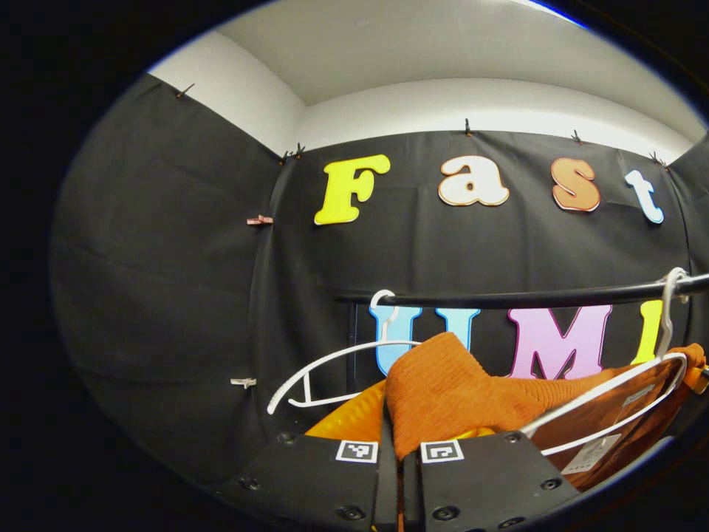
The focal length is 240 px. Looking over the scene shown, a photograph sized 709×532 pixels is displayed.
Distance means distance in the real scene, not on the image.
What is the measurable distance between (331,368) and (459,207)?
0.731 metres

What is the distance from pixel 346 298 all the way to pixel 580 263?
2.189 ft

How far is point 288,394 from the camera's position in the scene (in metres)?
0.783

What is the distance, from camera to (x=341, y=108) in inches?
67.56

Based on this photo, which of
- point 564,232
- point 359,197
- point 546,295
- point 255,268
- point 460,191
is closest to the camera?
point 546,295

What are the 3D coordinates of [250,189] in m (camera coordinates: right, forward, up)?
(-0.491, 0.963, 0.390)

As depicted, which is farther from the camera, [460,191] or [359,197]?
[359,197]

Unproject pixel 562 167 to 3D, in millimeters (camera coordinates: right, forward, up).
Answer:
(708, 519, 415)

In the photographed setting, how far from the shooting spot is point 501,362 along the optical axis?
493 mm

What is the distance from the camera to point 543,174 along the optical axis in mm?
559

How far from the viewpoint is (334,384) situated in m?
0.720

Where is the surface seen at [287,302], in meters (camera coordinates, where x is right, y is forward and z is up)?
(-0.258, 0.867, -0.154)

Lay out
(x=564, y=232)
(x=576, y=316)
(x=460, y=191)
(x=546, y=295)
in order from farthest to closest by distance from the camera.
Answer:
(x=460, y=191), (x=564, y=232), (x=576, y=316), (x=546, y=295)

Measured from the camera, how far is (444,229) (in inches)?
26.38

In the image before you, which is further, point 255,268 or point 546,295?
point 255,268

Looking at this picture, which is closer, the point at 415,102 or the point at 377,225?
the point at 377,225

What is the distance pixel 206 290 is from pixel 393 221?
2.364ft

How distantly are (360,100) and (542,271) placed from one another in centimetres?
217.1

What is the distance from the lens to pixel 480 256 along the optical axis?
23.70 inches

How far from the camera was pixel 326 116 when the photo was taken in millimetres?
1755

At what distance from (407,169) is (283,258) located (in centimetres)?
61.6

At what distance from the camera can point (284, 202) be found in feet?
3.357

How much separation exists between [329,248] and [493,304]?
675 millimetres
